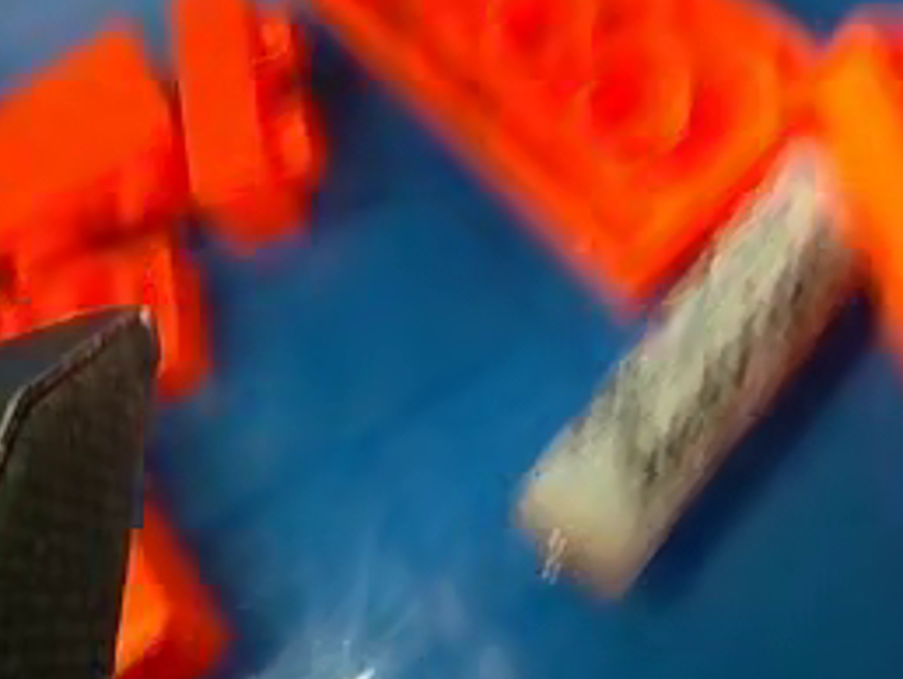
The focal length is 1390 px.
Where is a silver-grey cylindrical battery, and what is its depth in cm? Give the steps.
Pixel: (768, 285)
Edges: (551, 565), (834, 200)
Span in the image = √((834 − 551)² + (565 − 200)²) = 462 px
Real span ≈ 4.8 cm
Distance = focal length × real span / span in the image = 1390 × 4.8 / 462 = 14.4 cm
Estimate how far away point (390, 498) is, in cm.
16.1
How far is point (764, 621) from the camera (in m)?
0.140
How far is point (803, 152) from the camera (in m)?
0.146
